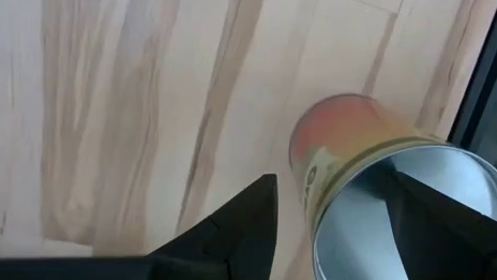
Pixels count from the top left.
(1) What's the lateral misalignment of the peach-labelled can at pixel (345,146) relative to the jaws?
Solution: Right: 0.5 cm.
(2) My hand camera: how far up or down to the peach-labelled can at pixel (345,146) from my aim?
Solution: Up: 0.9 cm.
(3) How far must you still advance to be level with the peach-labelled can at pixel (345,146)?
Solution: 1.3 cm.
